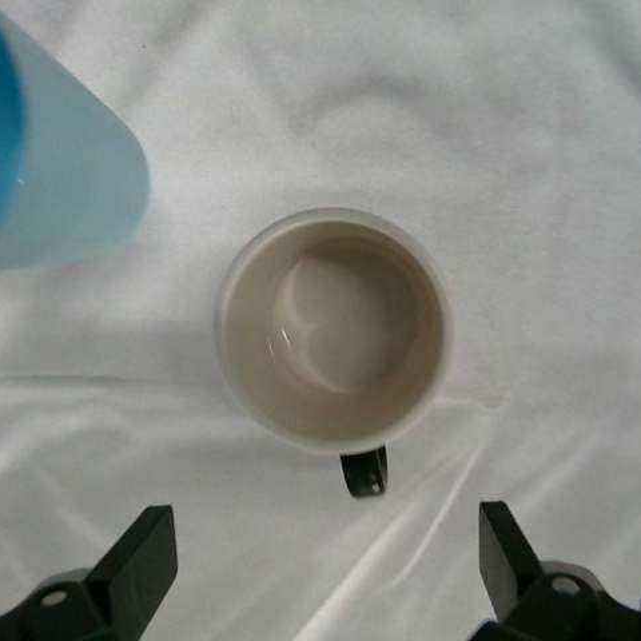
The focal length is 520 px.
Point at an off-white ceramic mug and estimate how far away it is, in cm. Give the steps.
Pixel: (331, 314)
Edges: (277, 435), (389, 222)
Span in the image = √((389 - 277)² + (435 - 222)²) = 241 px
Real span ≈ 11.8 cm
Distance from the camera = focal length · real span / span in the image = 520 · 11.8 / 241 = 25.5 cm
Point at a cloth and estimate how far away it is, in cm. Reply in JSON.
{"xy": [581, 154], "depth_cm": 26.1}
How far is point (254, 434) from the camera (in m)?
0.28
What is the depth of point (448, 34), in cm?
26.1
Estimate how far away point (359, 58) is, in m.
0.27
